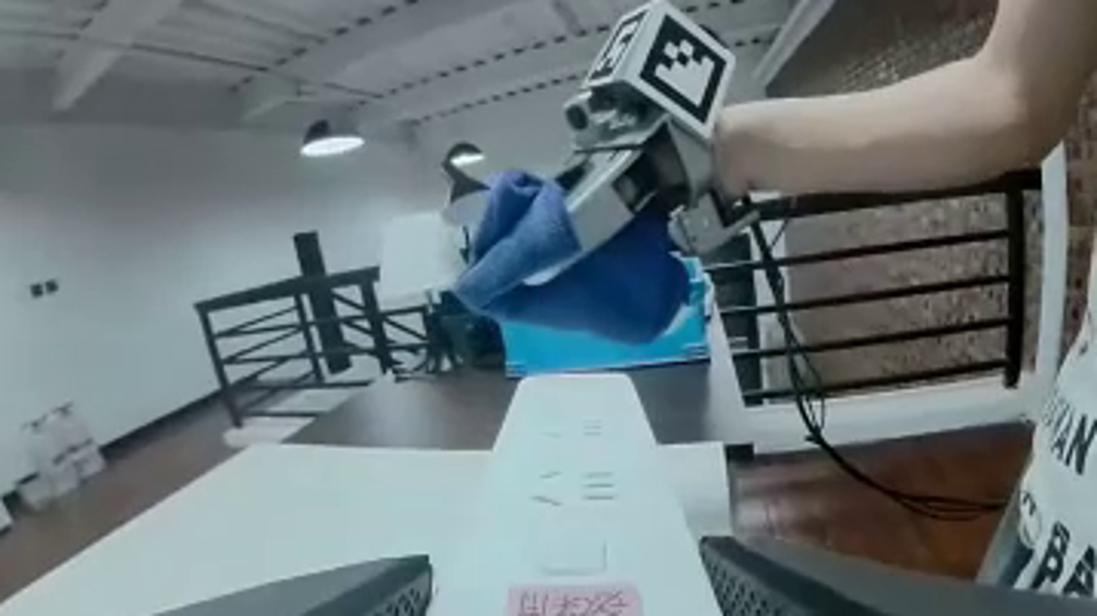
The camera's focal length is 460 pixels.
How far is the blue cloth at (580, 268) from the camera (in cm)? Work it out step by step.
Actual size ≈ 13.7 cm
Edge pixels: (475, 234), (682, 302)
Size in pixels = √((682 − 475)² + (302 − 234)²) = 218 px
Distance from the camera = focal length × actual size / size in pixels = 460 × 13.7 / 218 = 28.9 cm
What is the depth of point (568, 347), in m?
0.86
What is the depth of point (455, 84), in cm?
498.4
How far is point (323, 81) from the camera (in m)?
3.70
